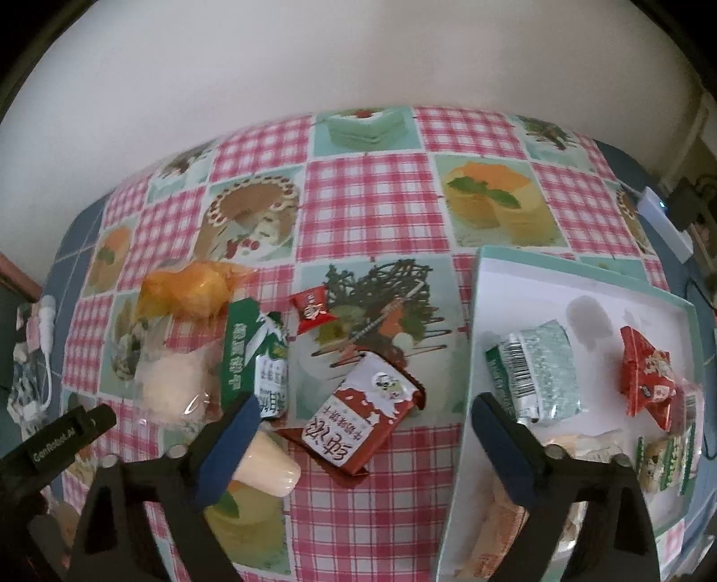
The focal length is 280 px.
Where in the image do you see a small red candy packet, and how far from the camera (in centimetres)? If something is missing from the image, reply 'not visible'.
311,308, 17.5 cm
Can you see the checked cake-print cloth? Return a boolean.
True
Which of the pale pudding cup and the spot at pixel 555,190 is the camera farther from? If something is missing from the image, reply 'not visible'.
The spot at pixel 555,190.
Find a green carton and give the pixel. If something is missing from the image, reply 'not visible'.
251,353
